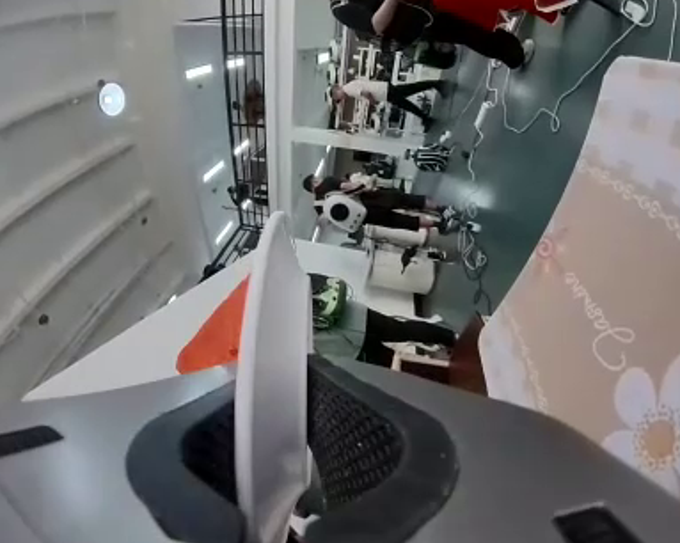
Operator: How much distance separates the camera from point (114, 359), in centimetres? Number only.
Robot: 202.3
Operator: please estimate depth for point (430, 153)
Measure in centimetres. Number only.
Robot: 271.4
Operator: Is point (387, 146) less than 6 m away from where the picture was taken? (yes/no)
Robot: yes
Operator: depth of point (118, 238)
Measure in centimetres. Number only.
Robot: 446.3
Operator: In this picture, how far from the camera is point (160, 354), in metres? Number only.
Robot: 2.151
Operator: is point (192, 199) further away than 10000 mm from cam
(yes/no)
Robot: no
